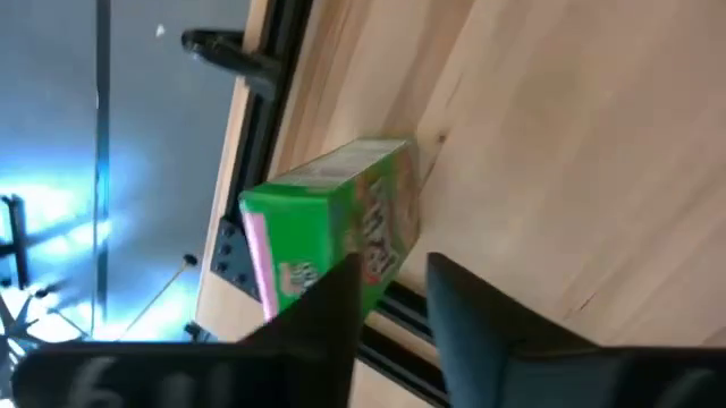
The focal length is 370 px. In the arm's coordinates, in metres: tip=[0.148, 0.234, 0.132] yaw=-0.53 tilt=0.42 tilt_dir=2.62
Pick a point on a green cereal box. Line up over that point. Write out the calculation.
Green cereal box: at (336, 209)
Where the gripper would land: (475, 165)
Offset right in the image ≈ -0.032 m
Offset up in the image ≈ 0.008 m (as if seen from straight overhead; perspective puts the point's pixel below the landing spot)
Image right, in the arm's axes = (cos(yaw), sin(yaw)) = (cos(-0.53), sin(-0.53)) = (0.863, -0.506)
Image up, in the arm's axes = (-sin(yaw), cos(yaw)) = (0.506, 0.863)
Move = offset right · image right + offset up · image up = -0.032 · (0.863, -0.506) + 0.008 · (0.506, 0.863) = (-0.024, 0.023) m
Goal = tip + move = (0.148, 0.234) + (-0.024, 0.023) = (0.124, 0.257) m
Distance to move = √((-0.024)² + 0.023²) = 0.033 m
Already lined up (within 0.02 m)? 0.033 ≥ 0.02, so no
